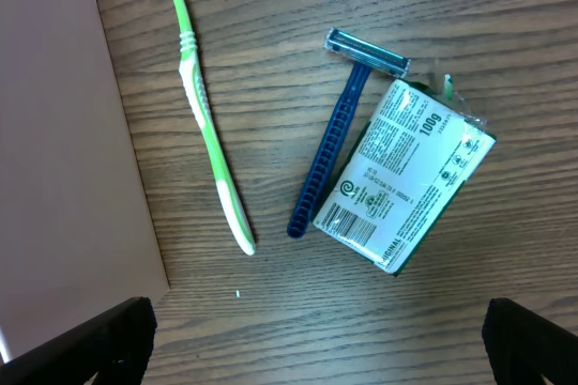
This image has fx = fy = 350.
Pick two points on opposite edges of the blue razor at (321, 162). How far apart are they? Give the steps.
Real size ≈ 11.4 cm
Edge pixels: (290, 236), (371, 44)
Size in the image = √((371 − 290)² + (236 − 44)²) = 208 px
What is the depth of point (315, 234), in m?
0.21
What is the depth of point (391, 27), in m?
0.18
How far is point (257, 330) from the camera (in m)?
0.23
